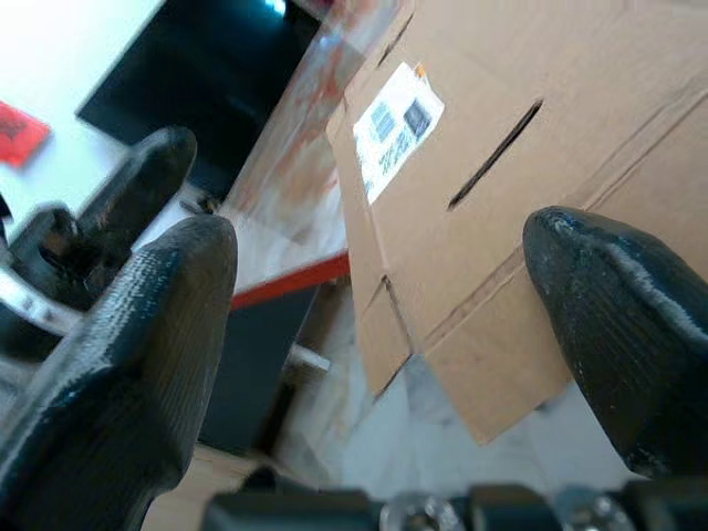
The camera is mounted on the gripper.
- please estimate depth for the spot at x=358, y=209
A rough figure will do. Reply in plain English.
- Its depth is about 20cm.
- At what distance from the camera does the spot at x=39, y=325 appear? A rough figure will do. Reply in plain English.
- 21cm.
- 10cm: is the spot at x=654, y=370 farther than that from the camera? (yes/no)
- No
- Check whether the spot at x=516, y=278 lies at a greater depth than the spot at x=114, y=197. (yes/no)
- No
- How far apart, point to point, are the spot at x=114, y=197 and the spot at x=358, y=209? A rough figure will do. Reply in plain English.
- Close to 12cm.
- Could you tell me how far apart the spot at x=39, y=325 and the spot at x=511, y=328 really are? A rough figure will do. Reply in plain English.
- It's about 21cm.
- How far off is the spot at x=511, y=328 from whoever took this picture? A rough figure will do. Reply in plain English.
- 10cm or so.
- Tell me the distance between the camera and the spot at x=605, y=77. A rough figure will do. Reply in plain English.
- Approximately 11cm.
